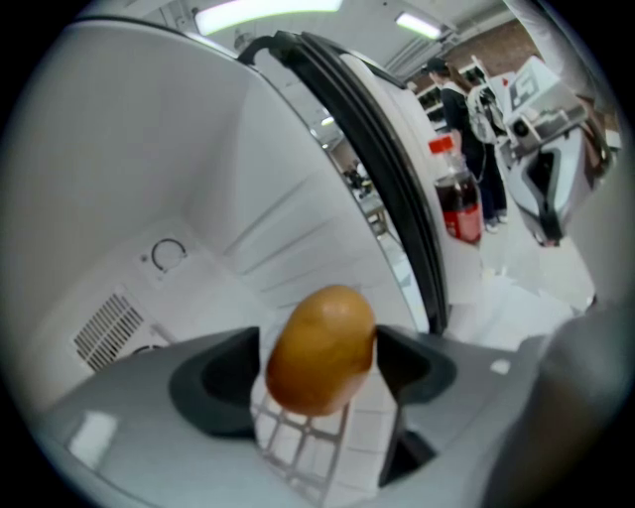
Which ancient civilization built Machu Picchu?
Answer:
Machu Picchu was built by the Inca in the 15th century.
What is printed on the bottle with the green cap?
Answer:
The bottle's cap is red, not green, and any print on its label is too blurry to read.
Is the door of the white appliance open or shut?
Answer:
Open
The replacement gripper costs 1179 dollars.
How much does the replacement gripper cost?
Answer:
1179 dollars
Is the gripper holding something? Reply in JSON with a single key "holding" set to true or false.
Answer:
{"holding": true}
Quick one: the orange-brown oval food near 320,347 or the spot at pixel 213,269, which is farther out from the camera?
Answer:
spot at pixel 213,269
